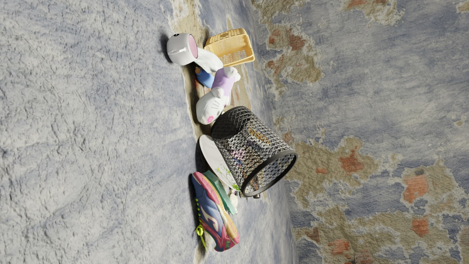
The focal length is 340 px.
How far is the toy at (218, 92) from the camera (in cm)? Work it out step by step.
Edges: (235, 68), (200, 123)
Physical size ~ 21.7 cm
Apparent size = sqrt((235 - 200)**2 + (123 - 68)**2) = 65 px
Distance from the camera = focal length * physical size / apparent size = 340 * 21.7 / 65 = 113.5 cm
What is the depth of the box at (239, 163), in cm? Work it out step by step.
Edges: (244, 150), (240, 193)
Physical size ~ 18.4 cm
Apparent size = sqrt((244 - 240)**2 + (193 - 150)**2) = 43 px
Distance from the camera = focal length * physical size / apparent size = 340 * 18.4 / 43 = 145.5 cm
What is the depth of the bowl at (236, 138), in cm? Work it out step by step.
Edges: (244, 126), (244, 149)
Physical size ~ 9.3 cm
Apparent size = 149 - 126 = 23 px
Distance from the camera = focal length * physical size / apparent size = 340 * 9.3 / 23 = 137.5 cm
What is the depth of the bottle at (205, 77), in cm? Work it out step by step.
Edges: (195, 71), (213, 81)
Physical size ~ 7.6 cm
Apparent size = sqrt((213 - 195)**2 + (81 - 71)**2) = 21 px
Distance from the camera = focal length * physical size / apparent size = 340 * 7.6 / 21 = 123.0 cm
